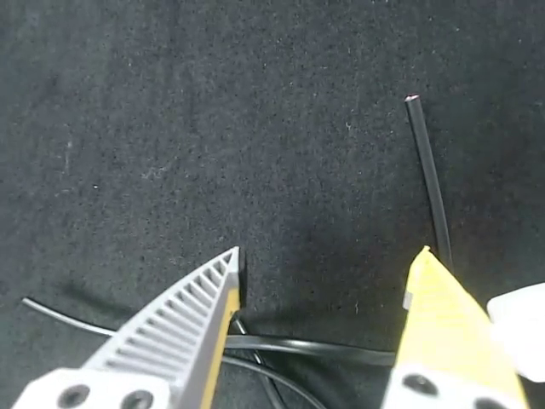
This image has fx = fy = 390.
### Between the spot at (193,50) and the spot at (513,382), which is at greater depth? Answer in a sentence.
Ranking the spot at (193,50) and the spot at (513,382) by depth, the farther comes out as the spot at (193,50).

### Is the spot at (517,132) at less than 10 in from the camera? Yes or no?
yes

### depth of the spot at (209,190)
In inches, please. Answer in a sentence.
From the viewpoint of this photo, the spot at (209,190) is 6.3 in away.

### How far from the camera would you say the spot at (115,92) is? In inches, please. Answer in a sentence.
In camera coordinates, the spot at (115,92) has a depth of 6.6 in.

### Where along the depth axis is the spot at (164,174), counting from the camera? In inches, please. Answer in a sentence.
Measured from the camera, the spot at (164,174) is 6.4 in away.

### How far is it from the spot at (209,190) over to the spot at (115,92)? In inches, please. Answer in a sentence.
A straight line from the spot at (209,190) to the spot at (115,92) would be 2.3 in long.

